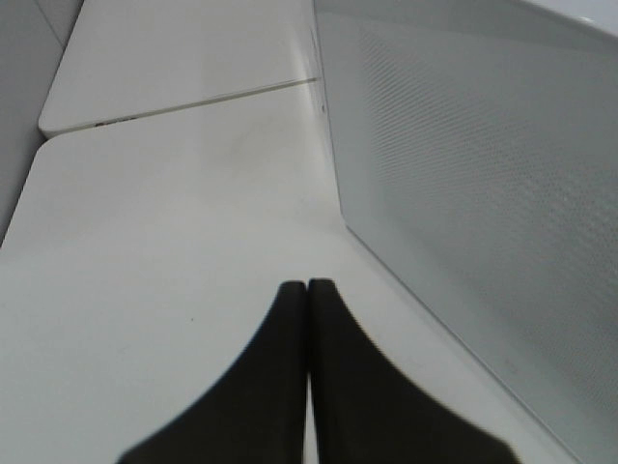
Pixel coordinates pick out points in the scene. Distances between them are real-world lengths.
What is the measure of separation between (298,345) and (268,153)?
42.4cm

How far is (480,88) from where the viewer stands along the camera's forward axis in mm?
197

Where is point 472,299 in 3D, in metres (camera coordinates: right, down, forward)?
(0.100, 0.053, 0.289)

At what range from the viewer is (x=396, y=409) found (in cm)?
6.7

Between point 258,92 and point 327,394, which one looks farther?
point 258,92

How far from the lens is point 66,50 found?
0.722 m

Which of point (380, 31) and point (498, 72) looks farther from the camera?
point (380, 31)

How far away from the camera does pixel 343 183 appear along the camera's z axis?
385 mm

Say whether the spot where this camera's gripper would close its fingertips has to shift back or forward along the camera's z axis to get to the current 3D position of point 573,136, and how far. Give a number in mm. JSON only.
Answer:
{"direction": "forward", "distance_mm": 49}

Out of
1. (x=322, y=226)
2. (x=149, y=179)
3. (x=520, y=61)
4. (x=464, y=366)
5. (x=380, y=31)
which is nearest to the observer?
(x=520, y=61)

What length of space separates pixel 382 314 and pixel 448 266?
0.276 ft

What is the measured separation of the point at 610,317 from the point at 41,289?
0.433 m

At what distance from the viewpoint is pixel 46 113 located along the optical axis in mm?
615

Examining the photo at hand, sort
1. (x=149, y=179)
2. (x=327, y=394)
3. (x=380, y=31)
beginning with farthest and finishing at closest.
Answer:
1. (x=149, y=179)
2. (x=380, y=31)
3. (x=327, y=394)

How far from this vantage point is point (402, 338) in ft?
1.134

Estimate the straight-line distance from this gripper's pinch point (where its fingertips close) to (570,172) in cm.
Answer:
12.2

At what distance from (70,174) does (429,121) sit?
0.436 m

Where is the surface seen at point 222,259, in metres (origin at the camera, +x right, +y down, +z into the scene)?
(-0.075, 0.043, 0.420)

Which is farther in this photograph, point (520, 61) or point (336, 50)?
point (336, 50)

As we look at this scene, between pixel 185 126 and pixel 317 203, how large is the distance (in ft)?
0.684

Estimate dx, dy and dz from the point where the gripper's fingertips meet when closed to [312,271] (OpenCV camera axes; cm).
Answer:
(0.4, 1.9, 27.6)

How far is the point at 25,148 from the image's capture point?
56.6cm

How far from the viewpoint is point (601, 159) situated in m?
0.163

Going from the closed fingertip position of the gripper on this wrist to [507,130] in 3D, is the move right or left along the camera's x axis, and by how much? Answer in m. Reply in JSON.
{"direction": "right", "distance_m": 0.082}

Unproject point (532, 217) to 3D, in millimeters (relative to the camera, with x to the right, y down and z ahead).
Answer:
(98, 3, 208)

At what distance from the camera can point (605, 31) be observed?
5.51 inches

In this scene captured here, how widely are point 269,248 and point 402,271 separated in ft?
0.391
